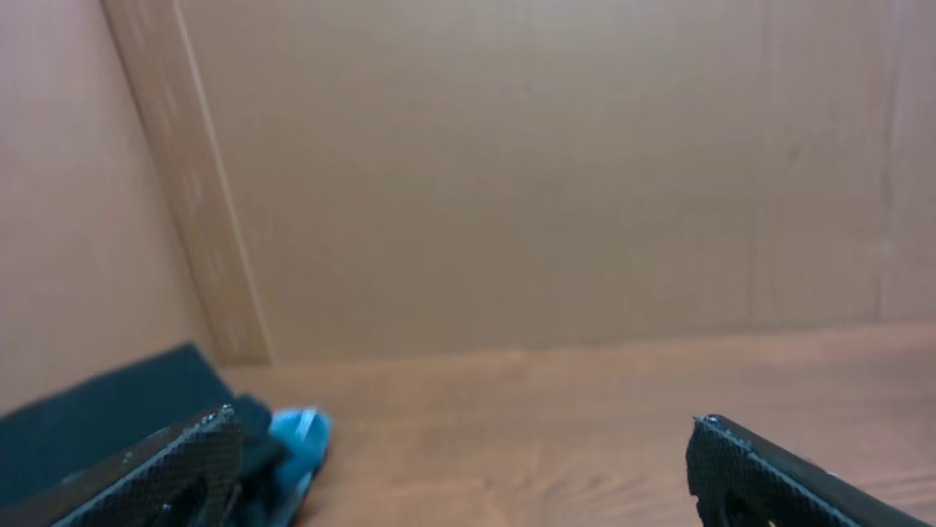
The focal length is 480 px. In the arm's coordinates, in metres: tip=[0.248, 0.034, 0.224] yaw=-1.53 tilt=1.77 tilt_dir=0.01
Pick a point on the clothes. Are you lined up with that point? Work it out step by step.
Clothes: pixel (104, 417)
Where the gripper would land if it went straight down: below the image
Error right in the image ~ -0.271 m
Error up in the image ~ 0.211 m
Image right, in the arm's axes = (cos(yaw), sin(yaw)) = (cos(-1.53), sin(-1.53)) = (0.041, -0.999)
Image up, in the arm's axes = (-sin(yaw), cos(yaw)) = (0.999, 0.041)
Move = error right * image right + error up * image up = -0.271 * (0.041, -0.999) + 0.211 * (0.999, 0.041) = (0.200, 0.279) m
Goal = tip + move = (0.248, 0.034) + (0.200, 0.279) = (0.448, 0.313) m
Distance to move = sqrt(0.200**2 + 0.279**2) = 0.343 m
Lined up (within 0.02 m)? 0.343 >= 0.02, so no
